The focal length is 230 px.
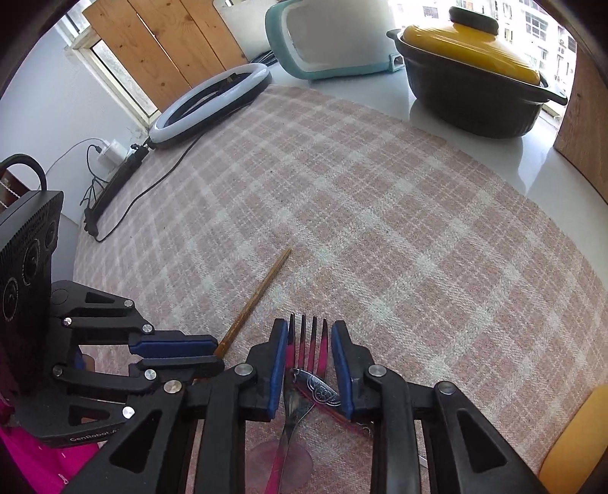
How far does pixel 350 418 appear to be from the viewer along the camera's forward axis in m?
0.07

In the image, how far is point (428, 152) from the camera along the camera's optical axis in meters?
0.16

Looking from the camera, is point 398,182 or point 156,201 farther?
point 156,201

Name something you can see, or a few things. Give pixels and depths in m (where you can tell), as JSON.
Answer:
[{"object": "ring light", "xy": [212, 103]}, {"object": "pale teal appliance", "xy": [327, 41]}, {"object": "metal fork", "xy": [290, 400], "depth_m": 0.116}, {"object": "yellow lid", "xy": [467, 49]}]

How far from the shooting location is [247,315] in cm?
14.8

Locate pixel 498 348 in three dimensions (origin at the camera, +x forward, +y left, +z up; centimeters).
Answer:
(9.2, -10.9, -4.8)

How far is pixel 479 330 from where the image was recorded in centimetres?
10.1

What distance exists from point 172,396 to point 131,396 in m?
0.05

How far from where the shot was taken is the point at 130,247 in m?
0.23

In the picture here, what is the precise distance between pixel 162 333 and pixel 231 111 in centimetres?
30.6

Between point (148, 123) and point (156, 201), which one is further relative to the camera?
point (148, 123)

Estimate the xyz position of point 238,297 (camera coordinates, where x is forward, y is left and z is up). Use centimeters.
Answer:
(15.6, 4.7, -2.3)

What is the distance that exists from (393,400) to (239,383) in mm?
51

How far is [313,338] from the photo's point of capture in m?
0.13

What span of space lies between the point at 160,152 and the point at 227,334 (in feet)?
1.21

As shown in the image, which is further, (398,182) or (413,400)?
(398,182)

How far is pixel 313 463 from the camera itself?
0.10m

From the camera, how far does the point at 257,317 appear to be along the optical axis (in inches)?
5.74
